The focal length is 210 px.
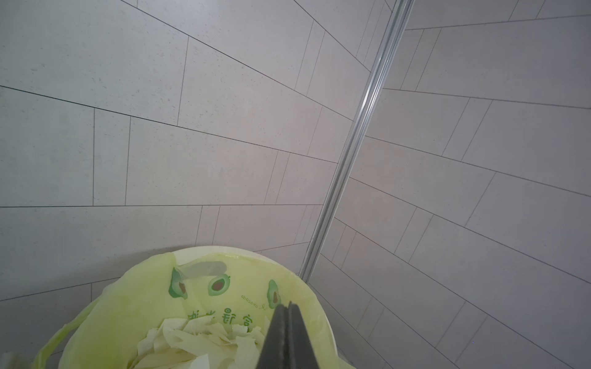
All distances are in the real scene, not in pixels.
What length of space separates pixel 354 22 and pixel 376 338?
73.5 centimetres

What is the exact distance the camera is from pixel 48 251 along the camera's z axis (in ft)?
0.926

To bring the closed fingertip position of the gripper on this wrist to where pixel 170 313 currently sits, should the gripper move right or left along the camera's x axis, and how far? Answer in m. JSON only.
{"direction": "left", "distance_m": 0.181}

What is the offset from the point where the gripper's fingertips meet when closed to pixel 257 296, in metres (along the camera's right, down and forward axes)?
(-0.052, 0.118, 0.265)

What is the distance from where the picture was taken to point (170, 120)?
311 mm

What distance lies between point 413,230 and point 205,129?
505 mm

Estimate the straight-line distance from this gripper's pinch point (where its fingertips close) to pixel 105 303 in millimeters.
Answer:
213

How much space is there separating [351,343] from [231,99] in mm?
689

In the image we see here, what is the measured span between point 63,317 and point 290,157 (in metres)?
0.474

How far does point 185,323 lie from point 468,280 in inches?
21.61

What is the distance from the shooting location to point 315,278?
0.719 metres

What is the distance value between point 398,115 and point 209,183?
48.3 centimetres

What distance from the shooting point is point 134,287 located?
239mm

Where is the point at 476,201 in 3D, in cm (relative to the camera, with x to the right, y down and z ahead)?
(38.7, 1.4, 41.9)

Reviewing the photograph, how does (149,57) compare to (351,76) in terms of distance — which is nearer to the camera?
(149,57)

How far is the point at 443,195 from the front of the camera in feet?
1.504

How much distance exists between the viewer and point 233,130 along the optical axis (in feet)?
1.236

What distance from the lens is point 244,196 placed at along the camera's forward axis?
449mm

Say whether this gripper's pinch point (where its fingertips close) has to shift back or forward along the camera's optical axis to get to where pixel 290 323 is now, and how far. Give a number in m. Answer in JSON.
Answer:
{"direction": "back", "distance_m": 0.017}

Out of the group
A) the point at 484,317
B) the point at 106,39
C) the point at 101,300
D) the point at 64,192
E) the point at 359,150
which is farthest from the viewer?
the point at 359,150

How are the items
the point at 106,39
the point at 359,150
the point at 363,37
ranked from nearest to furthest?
the point at 106,39, the point at 363,37, the point at 359,150

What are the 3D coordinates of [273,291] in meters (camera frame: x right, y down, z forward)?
(-0.022, 0.154, 0.347)

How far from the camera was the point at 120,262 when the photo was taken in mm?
346

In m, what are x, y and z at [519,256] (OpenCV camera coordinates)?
(0.425, 0.107, 0.376)

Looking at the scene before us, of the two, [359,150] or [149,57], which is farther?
[359,150]

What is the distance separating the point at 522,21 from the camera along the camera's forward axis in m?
0.376

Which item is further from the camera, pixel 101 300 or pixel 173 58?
pixel 173 58
